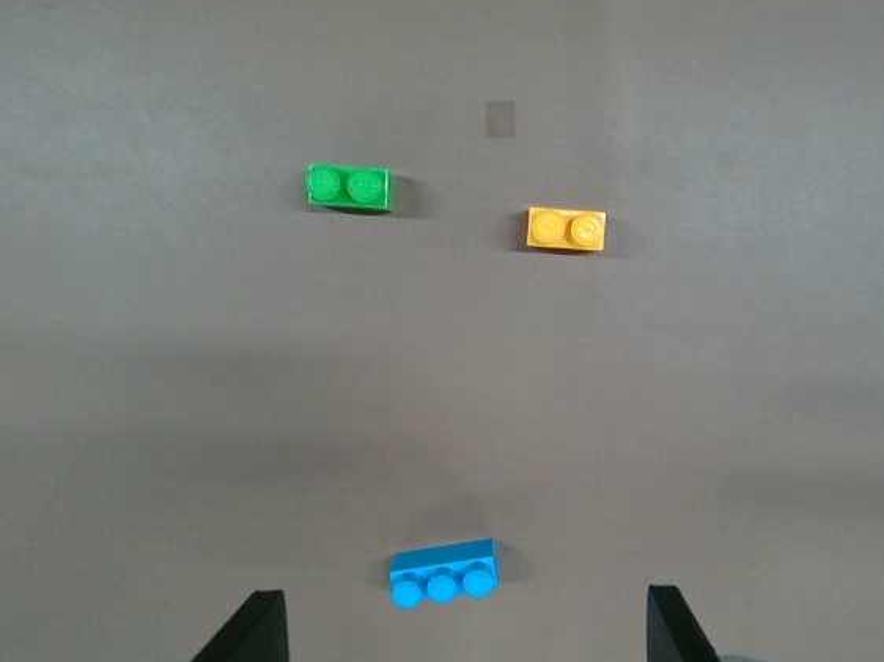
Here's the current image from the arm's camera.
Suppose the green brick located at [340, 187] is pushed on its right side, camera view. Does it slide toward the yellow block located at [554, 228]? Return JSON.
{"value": "no"}
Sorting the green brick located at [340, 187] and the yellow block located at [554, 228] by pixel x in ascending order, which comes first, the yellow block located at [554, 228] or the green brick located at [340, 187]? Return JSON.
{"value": "the green brick"}
